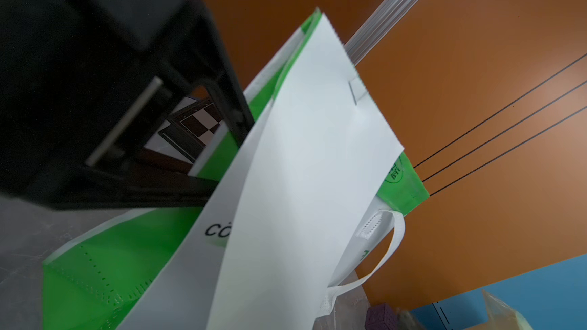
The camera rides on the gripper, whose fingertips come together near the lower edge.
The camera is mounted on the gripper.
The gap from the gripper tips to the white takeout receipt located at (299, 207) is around 0.047 metres.
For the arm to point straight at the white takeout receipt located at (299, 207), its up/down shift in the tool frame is 0.038 metres up.
